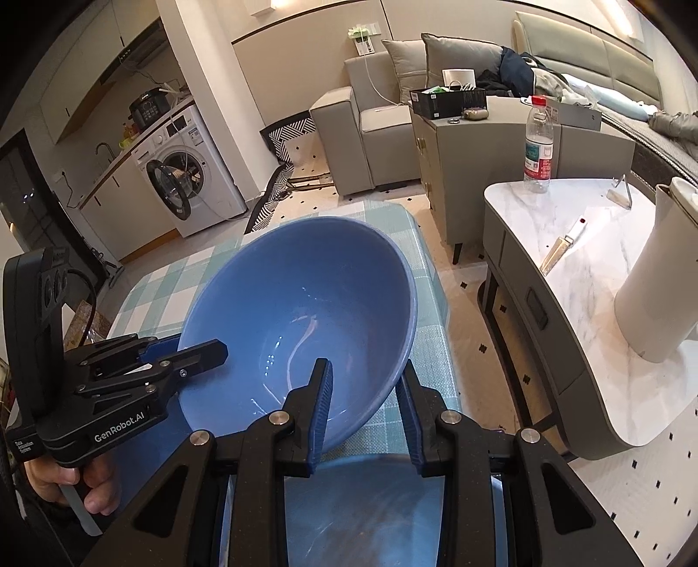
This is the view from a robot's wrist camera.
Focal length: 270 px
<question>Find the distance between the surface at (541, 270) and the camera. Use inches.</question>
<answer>Approx. 13.8 in.</answer>
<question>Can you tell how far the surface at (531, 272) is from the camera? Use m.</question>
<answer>Approx. 0.387 m.</answer>
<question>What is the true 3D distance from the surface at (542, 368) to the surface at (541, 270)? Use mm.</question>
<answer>Approx. 182 mm.</answer>
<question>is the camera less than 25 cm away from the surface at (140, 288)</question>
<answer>No.</answer>
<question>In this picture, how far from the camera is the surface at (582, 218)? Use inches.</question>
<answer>Approx. 14.9 in.</answer>
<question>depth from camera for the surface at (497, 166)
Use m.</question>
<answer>Approx. 0.547 m.</answer>
